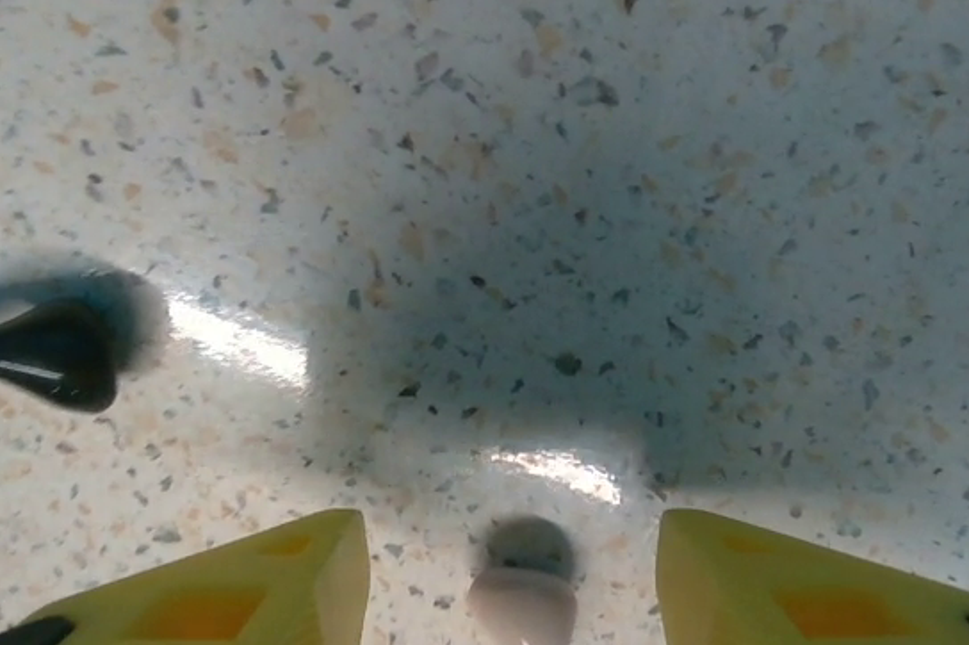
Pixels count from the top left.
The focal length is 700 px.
If the image is covered over from the top downward, is the black earbud at (38, 342) hidden before the pale pink earbud at (522, 608)?
Yes
Suppose two copies of the black earbud at (38, 342) slid sideways at the same speed in opposite directions. Which way, left or right, is the one that exits the photo last going?
Right
From the camera's view, a person staring at the black earbud at (38, 342) hears 'look at the pale pink earbud at (522, 608)'. Which way do they turn, right or left?
Right
